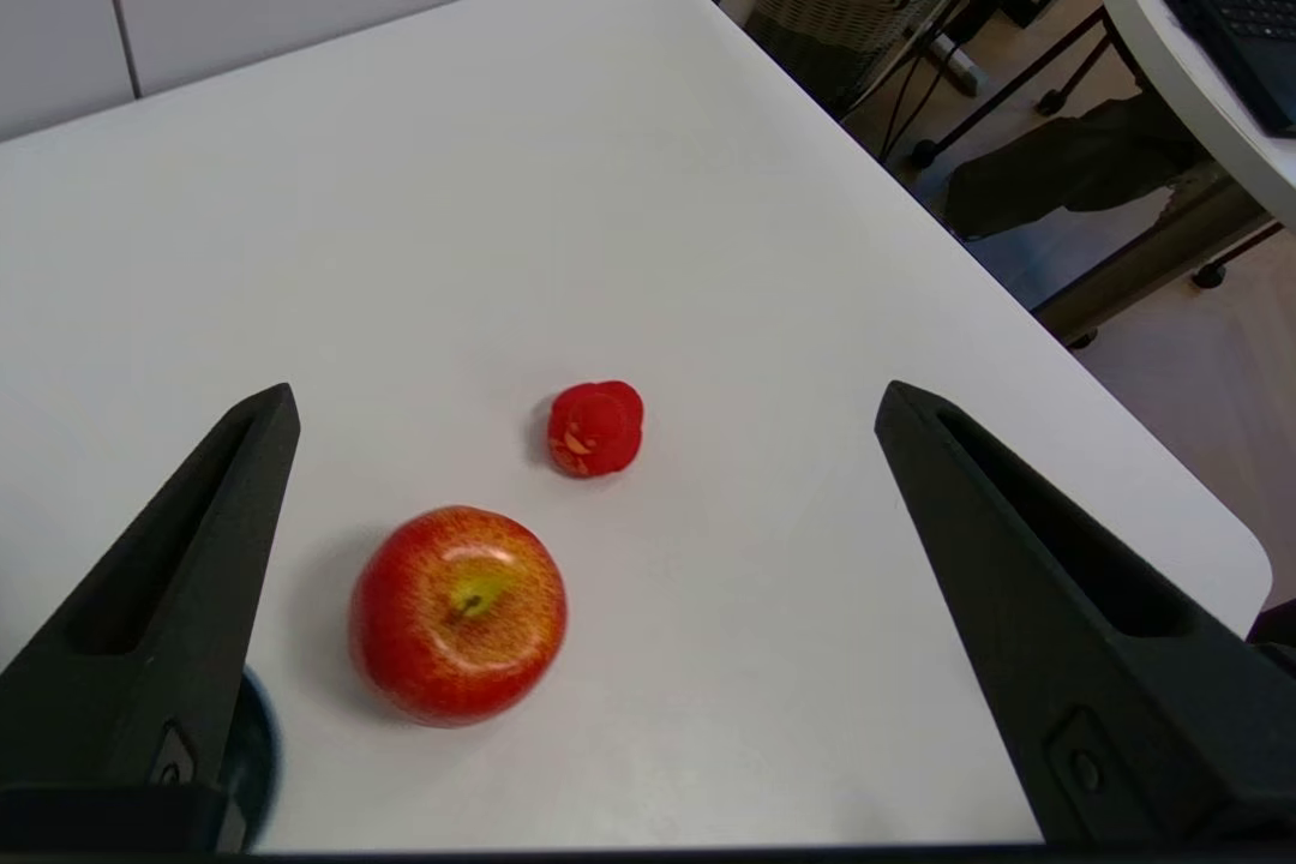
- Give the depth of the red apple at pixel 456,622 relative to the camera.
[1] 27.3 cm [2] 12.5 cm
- [1]
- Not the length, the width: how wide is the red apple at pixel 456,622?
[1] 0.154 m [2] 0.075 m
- [2]
